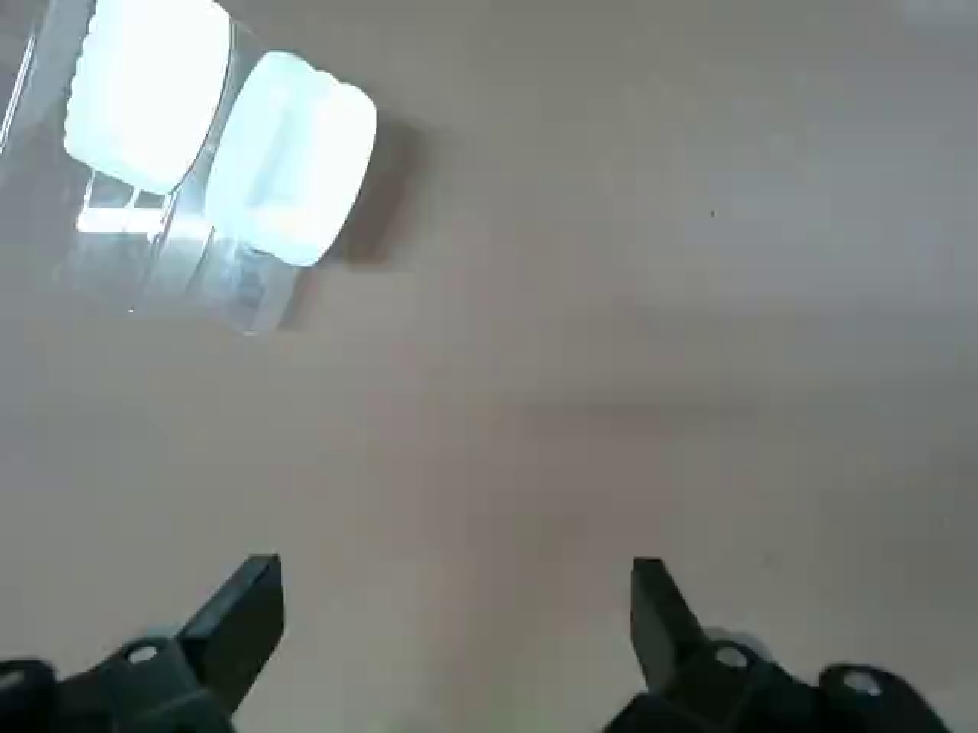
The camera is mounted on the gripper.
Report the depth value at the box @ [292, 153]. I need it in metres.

0.479 metres

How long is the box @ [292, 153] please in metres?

0.159 metres

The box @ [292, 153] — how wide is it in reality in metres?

0.114 metres

